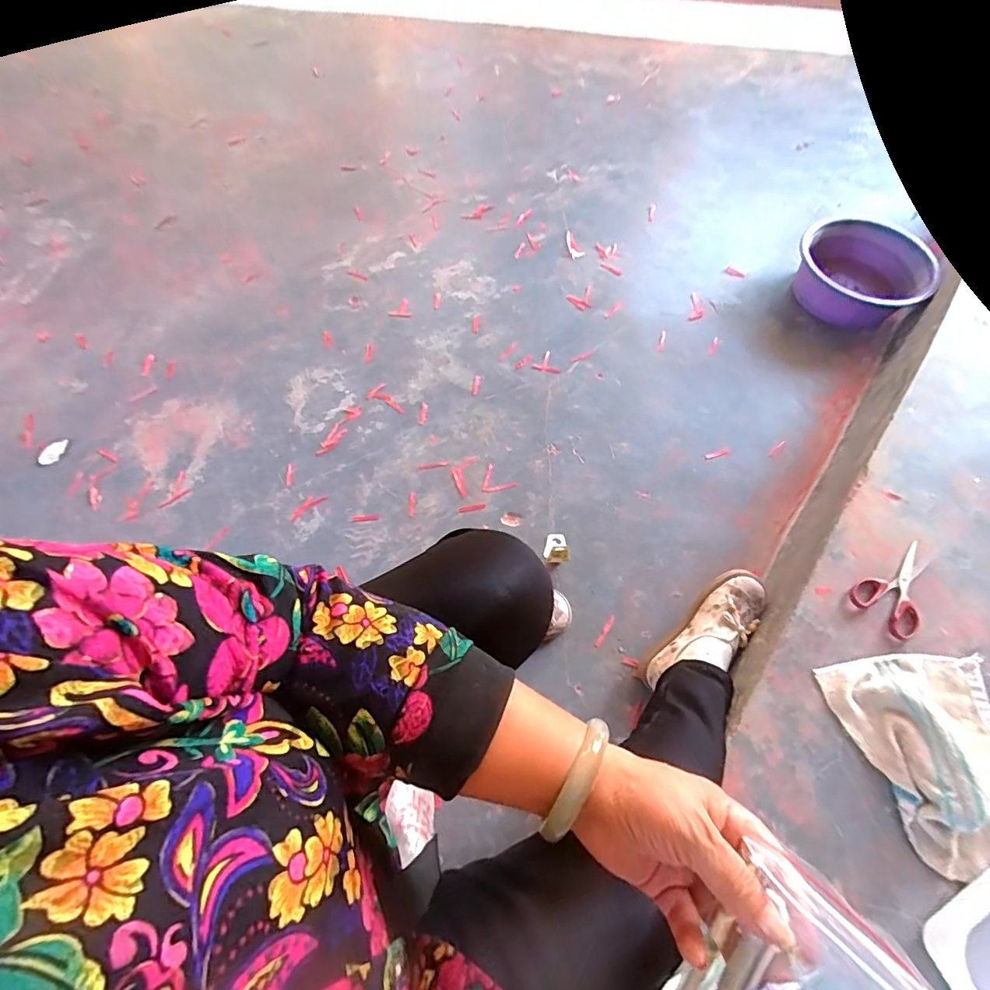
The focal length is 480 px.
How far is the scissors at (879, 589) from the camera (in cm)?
66.3
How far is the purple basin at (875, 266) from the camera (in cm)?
112.9
